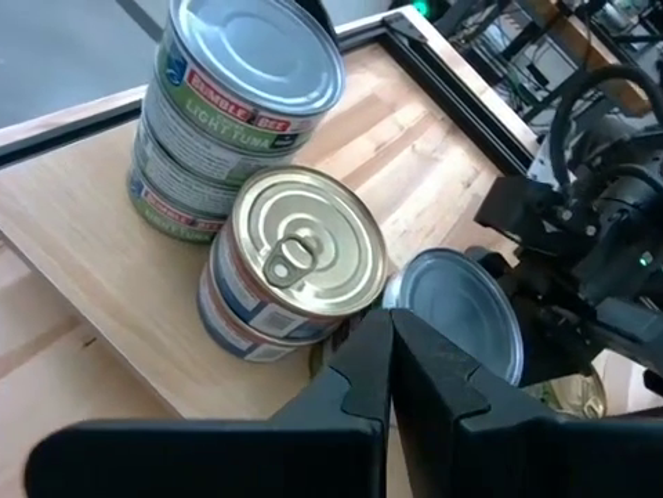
point (141, 287) camera distance = 10 inches
point (529, 39) observed depth = 99 inches
camera depth of point (656, 313) = 8 inches
point (495, 216) range from camera = 10 inches
distance camera to point (112, 403) = 10 inches
